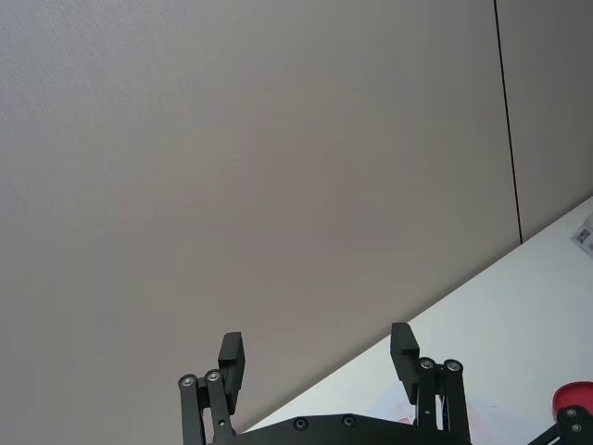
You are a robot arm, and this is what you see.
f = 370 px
Query: Of the spot at pixel [536, 115] and the spot at pixel [364, 380], which lies nearer to the camera?
Result: For the spot at pixel [536, 115] versus the spot at pixel [364, 380], closer to the camera is the spot at pixel [364, 380].
Query: Please estimate how far the spot at pixel [127, 198] lies from the spot at pixel [250, 254]. [cm] Round it.
Result: As the crow flies, the spot at pixel [127, 198] to the spot at pixel [250, 254] is 11 cm.
Query: Can you measure the spot at pixel [79, 290] to the spot at pixel [536, 115] in cm? Round it.
Result: The actual distance between the spot at pixel [79, 290] and the spot at pixel [536, 115] is close to 61 cm.
Query: Which is farther away in this picture, the spot at pixel [143, 44] or the spot at pixel [250, 254]?
Result: Of the spot at pixel [143, 44] and the spot at pixel [250, 254], the more remote from the camera is the spot at pixel [250, 254].
Query: is the camera less than 66 cm away from the spot at pixel [127, 198]
Result: yes
